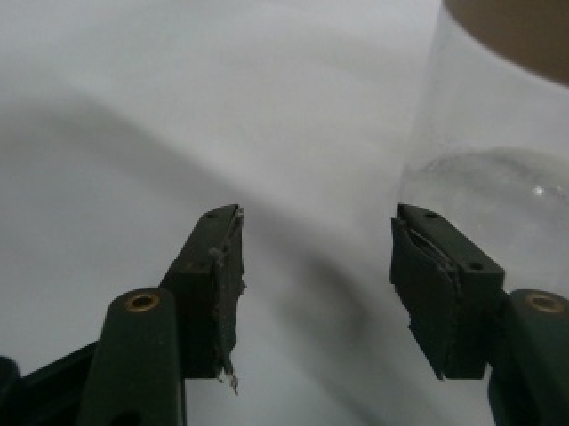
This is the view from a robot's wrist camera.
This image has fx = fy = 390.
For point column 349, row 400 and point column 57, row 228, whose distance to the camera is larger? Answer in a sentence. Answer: I'd go with point column 57, row 228.
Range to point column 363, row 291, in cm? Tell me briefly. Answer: 12.7 cm from the camera.
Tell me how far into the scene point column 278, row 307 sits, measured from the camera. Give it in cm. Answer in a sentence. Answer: It's about 12.5 cm away.
